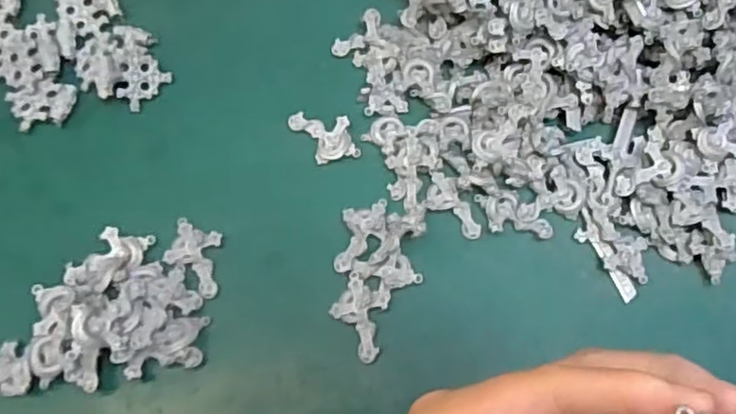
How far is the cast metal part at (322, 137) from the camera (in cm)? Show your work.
Endpoints: (289, 128), (351, 129)
Physical size ≈ 4.0 cm
Size in pixels = √((351 − 289)² + (129 − 128)²) = 62 px
Focal length ≈ 700 px
Distance = focal length × physical size / size in pixels = 700 × 4.0 / 62 = 45.2 cm
